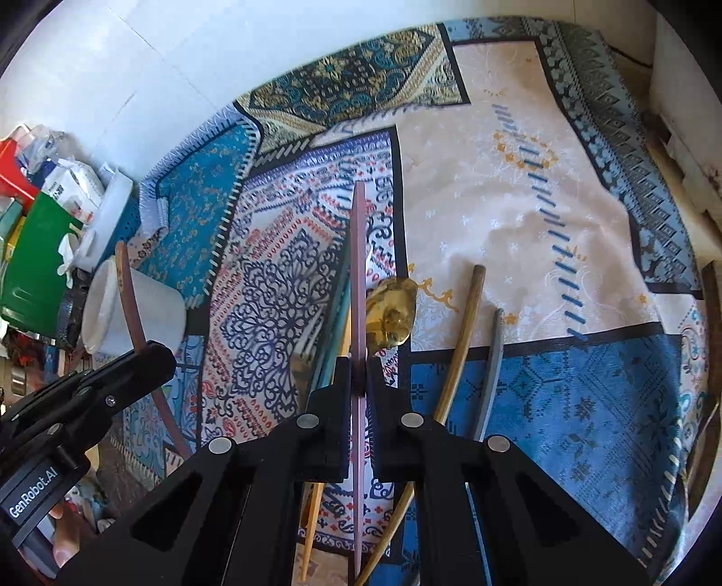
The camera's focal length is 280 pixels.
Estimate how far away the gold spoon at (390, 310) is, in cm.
17.0
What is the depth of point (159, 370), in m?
0.10
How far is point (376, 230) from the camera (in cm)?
18.4
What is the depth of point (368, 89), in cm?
23.7
